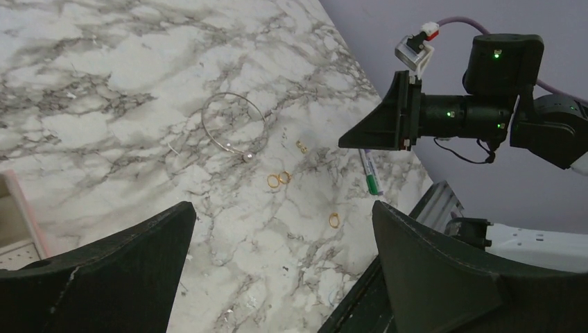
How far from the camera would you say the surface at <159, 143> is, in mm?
Roughly 370 millimetres from the viewpoint.
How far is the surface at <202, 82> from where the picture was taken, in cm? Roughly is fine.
Looks like 45 centimetres.
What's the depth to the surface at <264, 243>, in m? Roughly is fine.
Close to 0.40 metres.
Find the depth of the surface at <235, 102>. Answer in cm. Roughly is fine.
Estimated at 47 centimetres.
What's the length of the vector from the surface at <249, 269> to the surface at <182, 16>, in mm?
It comes to 403 millimetres.
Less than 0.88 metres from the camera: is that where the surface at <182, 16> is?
Yes
